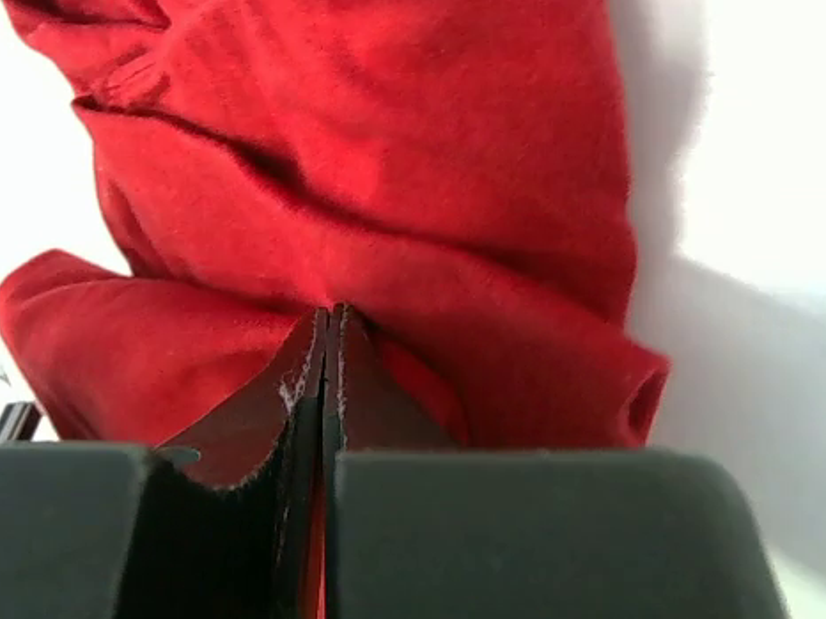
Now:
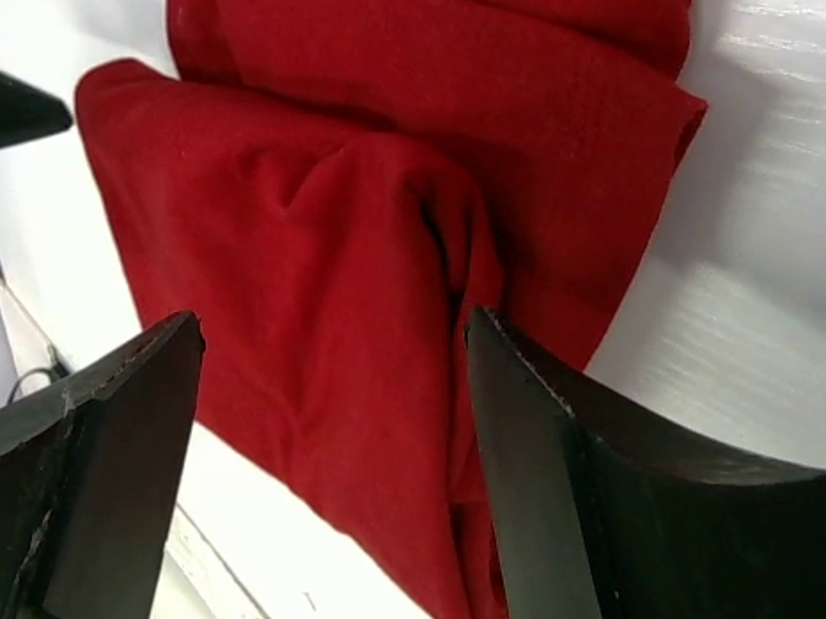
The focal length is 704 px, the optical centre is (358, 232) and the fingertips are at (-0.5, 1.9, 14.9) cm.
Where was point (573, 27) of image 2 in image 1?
[482, 252]
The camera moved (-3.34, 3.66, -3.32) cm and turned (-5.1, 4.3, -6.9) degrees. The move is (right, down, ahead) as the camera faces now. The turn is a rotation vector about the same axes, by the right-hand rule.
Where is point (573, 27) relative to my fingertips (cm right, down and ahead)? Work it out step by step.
In image 1: (482, 252)
Lens distortion: small
Without the rotation = (482, 252) rotated by (5.1, -4.3, 6.9) degrees = (429, 201)
Parallax in y = 201 − 27 = 174 px
Pixels from centre = 201 − 232 = -31 px
Depth = (focal length × move down − pixels from centre × move ahead) ÷ parallax = (704 × 3.66 − (-31) × (-3.32)) ÷ 174 = (2576.64 − 102.92) ÷ 174 = 2473.72 ÷ 174 = 14.2 cm
Right of the camera = (x − centre x) × depth ÷ focal length = (573 − 358) × 14.2 ÷ 704 = 4.3 cm
Down from the camera = (y − centre y) × depth ÷ focal length = (27 − 232) × 14.2 ÷ 704 = -4.1 cm
From the fingertips = (right, down, depth) − fingertips = (4.3, -4.1, 14.2) − (-0.5, 1.9, 14.9) = (4.8, -6.0, -0.7) cm
Would the fingertips close on that exact spot? no
